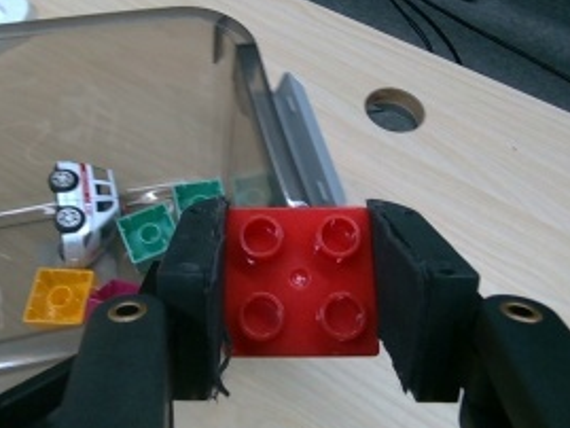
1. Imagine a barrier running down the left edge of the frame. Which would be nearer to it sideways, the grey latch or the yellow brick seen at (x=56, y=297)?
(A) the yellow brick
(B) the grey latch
A
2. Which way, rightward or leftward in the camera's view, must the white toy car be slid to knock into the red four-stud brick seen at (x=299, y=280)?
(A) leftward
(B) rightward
B
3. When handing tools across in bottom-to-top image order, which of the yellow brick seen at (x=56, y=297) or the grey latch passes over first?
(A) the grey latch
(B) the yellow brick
B
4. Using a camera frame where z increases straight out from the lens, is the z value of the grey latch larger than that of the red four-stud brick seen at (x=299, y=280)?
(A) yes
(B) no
A
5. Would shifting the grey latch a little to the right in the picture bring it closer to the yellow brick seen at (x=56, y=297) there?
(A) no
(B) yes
A
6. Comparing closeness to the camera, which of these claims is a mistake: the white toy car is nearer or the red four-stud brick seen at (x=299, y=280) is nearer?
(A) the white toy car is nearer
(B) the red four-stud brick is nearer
A
